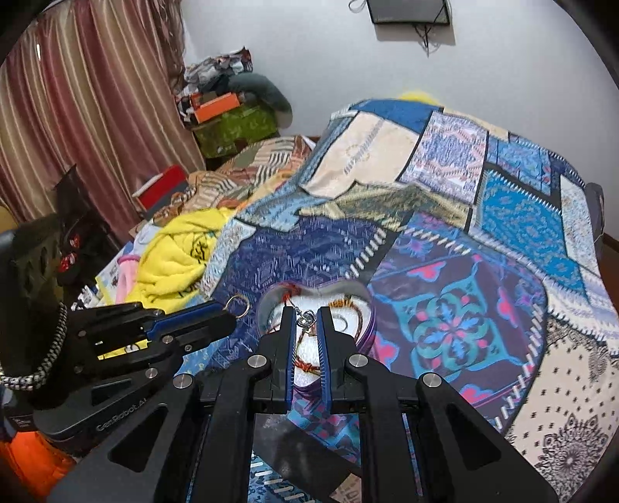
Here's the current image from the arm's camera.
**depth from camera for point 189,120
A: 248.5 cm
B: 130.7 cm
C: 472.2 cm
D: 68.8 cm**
B: 130.7 cm

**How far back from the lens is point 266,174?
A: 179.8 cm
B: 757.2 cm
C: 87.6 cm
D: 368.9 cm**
C: 87.6 cm

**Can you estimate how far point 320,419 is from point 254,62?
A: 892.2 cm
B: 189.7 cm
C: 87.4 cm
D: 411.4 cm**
B: 189.7 cm

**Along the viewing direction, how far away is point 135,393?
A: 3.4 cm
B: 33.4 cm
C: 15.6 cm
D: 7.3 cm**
D: 7.3 cm

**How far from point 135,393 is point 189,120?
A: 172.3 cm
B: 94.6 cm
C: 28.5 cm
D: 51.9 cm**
A: 172.3 cm

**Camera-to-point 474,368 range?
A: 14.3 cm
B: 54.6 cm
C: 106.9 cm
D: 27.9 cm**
A: 14.3 cm

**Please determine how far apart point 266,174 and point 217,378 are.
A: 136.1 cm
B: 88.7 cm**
B: 88.7 cm

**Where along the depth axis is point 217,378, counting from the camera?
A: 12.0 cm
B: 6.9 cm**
B: 6.9 cm

